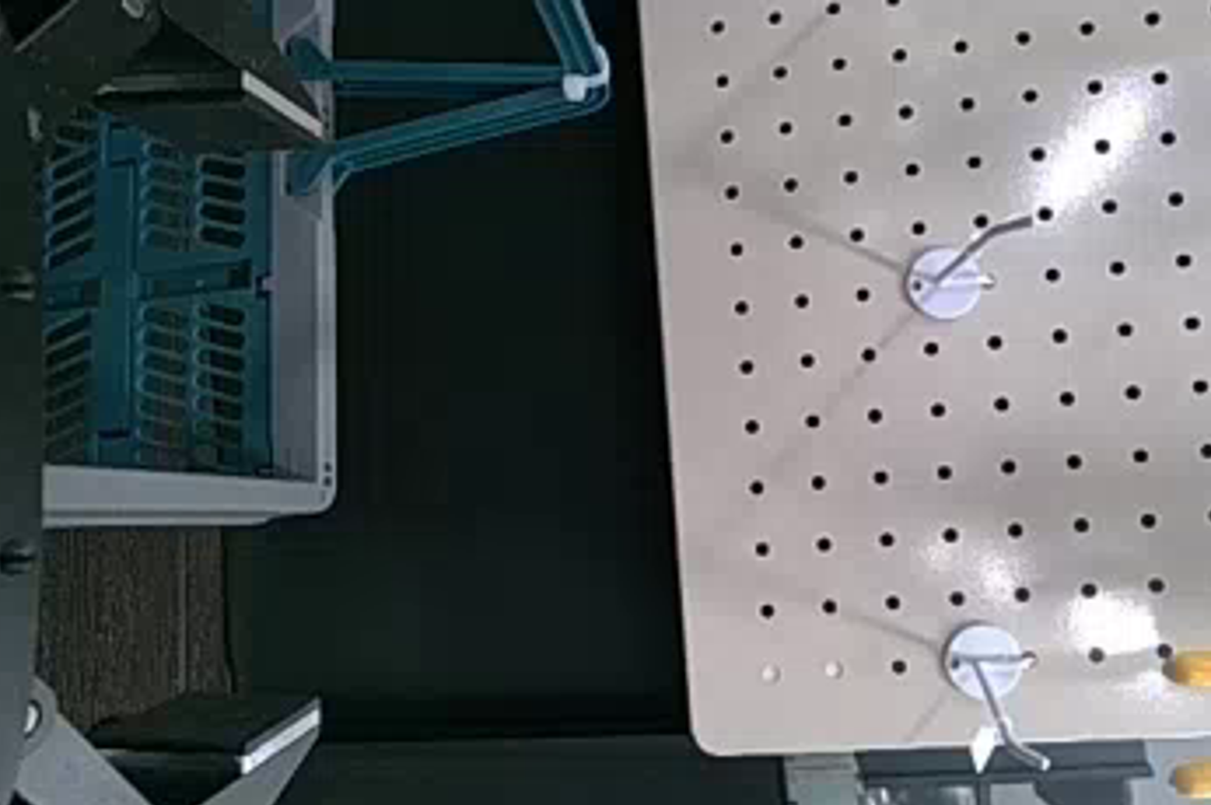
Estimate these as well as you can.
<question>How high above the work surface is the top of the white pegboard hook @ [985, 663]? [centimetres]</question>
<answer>6.2 centimeters</answer>
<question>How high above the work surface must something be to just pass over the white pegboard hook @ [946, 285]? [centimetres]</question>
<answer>7.8 centimeters</answer>
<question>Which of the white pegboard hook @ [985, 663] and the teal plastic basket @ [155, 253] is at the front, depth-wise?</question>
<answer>the teal plastic basket</answer>
